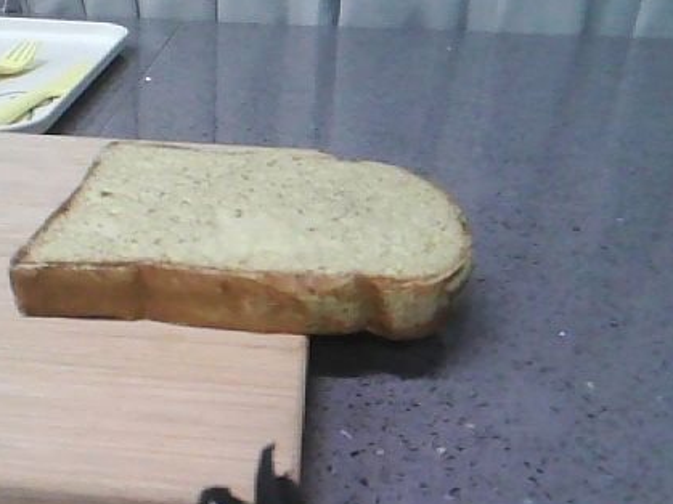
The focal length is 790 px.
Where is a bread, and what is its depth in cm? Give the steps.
Location: (241, 235)
Edge pixels: (46, 223), (472, 255)
Span in pixels = sqrt((472 - 46)^2 + (255 - 223)^2) = 427 px
True span: about 14.2 cm
Depth = focal length * true span / span in pixels = 790 * 14.2 / 427 = 26.3 cm
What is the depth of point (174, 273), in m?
0.242
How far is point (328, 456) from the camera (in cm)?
22.0
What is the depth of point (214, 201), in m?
0.291
